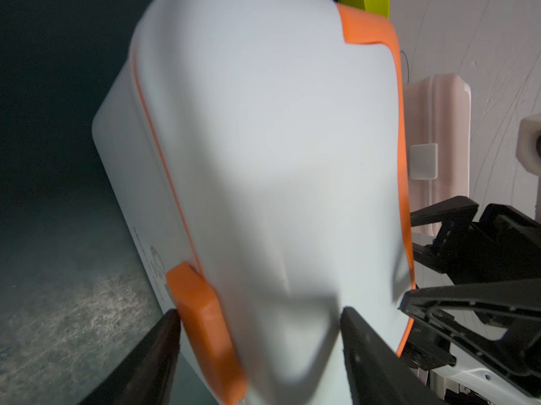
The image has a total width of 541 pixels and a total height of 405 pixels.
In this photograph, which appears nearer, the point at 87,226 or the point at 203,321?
the point at 203,321

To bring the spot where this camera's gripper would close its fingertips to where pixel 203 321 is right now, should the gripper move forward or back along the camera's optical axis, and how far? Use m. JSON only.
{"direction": "back", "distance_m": 0.019}

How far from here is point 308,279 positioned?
0.085 m

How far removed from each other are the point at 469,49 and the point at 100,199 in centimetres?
65.0

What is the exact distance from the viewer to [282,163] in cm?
7.0

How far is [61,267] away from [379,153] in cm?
20.4

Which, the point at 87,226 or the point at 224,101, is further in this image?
the point at 87,226

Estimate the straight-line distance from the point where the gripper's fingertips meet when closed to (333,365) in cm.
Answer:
3.6

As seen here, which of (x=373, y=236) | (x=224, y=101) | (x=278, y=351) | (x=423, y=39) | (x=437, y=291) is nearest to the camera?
(x=224, y=101)

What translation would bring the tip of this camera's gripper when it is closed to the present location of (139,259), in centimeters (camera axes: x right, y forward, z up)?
(-10.1, 8.2, 0.6)

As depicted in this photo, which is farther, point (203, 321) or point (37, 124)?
point (37, 124)

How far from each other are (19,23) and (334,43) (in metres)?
0.182

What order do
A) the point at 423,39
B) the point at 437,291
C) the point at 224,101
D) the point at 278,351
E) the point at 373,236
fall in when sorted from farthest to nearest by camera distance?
the point at 423,39 > the point at 437,291 > the point at 373,236 > the point at 278,351 > the point at 224,101

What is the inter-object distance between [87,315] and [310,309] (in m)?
0.165

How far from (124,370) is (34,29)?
0.188 metres

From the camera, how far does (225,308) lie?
0.080 meters

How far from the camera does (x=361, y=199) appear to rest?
4.12 inches

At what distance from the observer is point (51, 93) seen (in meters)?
0.136

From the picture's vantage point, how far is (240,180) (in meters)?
0.063

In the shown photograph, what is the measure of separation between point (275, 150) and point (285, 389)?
0.268ft

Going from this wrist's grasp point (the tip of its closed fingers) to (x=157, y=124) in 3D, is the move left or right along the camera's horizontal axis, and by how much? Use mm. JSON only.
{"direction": "left", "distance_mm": 26}

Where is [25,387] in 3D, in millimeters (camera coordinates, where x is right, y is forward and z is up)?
(-153, 136, -108)

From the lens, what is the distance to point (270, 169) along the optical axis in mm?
67

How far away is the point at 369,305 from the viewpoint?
12.1 centimetres

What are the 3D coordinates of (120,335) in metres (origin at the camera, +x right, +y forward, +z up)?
(-0.116, 0.173, -0.096)

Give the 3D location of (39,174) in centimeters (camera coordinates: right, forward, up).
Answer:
(-14.5, 13.4, 1.6)

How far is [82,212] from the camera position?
5.95 inches
